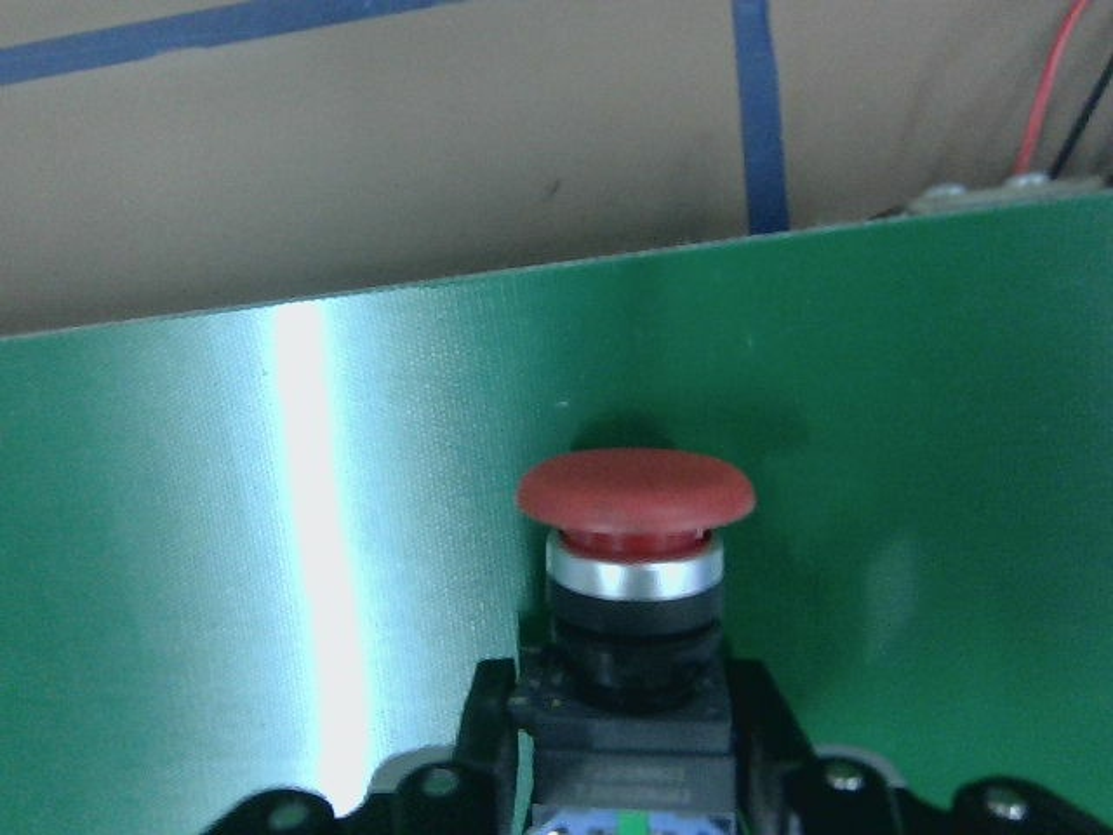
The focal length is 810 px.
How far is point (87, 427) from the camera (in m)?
0.169
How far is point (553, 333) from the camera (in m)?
0.155
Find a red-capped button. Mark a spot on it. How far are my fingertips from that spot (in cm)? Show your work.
Where the fingertips would meet: pixel (619, 708), depth ~ 16.0 cm
Red-capped button: pixel (619, 503), depth ~ 12.9 cm
Forward = object depth - fingertip depth = 12.9 - 16.0 = -3.1 cm
Right of the fingertips ~ -0.2 cm
Down from the fingertips ~ -4.4 cm
Straight-line distance = sqrt(forward**2 + right**2 + down**2) = sqrt((-3.1)**2 + (-0.2)**2 + (-4.4)**2) = 5.4 cm
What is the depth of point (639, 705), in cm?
13.1
